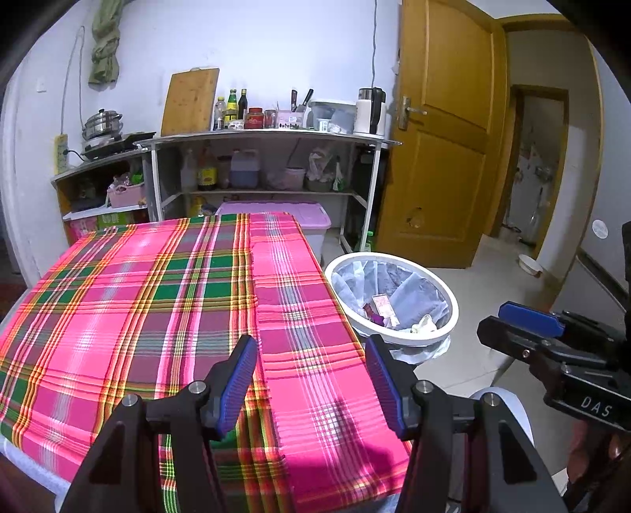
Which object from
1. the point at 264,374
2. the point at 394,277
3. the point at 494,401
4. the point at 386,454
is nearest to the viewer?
the point at 494,401

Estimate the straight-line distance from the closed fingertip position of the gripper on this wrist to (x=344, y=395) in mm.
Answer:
102

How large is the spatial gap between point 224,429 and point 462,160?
154.4 cm

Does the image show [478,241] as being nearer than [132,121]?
No

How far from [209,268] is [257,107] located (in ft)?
3.913

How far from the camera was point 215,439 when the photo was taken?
6.0 centimetres

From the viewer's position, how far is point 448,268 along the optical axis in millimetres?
1502

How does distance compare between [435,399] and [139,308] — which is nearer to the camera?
[435,399]

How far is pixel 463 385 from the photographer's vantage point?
2.404ft

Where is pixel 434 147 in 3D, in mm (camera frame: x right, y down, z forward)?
(656, -689, 1051)

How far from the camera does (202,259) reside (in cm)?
37.2

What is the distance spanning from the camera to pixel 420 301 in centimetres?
46.4

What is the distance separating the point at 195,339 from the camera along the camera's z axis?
0.762 feet

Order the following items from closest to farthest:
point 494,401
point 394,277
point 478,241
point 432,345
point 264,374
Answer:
point 494,401 → point 264,374 → point 432,345 → point 394,277 → point 478,241

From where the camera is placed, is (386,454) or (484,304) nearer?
(386,454)

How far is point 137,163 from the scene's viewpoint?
0.823 m

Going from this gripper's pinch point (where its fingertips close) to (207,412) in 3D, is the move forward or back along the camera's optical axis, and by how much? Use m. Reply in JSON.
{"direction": "back", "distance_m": 0.066}

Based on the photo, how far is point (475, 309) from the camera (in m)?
1.141

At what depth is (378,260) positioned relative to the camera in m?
0.497

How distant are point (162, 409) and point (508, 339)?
0.170 m

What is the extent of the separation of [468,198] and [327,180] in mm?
891

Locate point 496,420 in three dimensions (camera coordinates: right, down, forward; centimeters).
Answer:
(5.9, 4.6, 5.0)

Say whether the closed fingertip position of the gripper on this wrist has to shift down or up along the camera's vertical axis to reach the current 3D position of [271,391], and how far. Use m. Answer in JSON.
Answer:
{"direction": "down", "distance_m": 0.066}

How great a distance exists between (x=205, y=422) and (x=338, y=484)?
0.134m

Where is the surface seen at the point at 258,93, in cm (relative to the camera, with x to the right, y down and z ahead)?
(-31.0, -104.7, 107.9)

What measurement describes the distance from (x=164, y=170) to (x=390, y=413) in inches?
51.22

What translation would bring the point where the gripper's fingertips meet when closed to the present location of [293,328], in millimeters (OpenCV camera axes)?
(-21, 23, 133)
